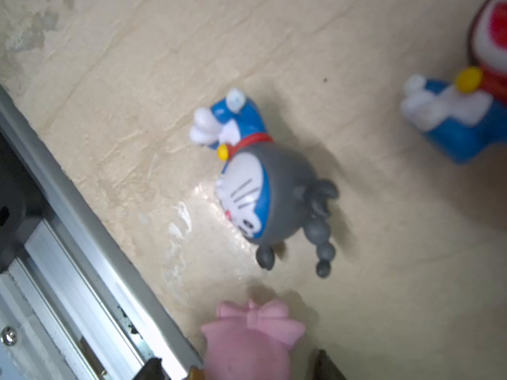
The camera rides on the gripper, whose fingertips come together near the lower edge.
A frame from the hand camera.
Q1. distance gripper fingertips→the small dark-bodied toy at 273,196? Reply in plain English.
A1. Something like 0.063 metres.

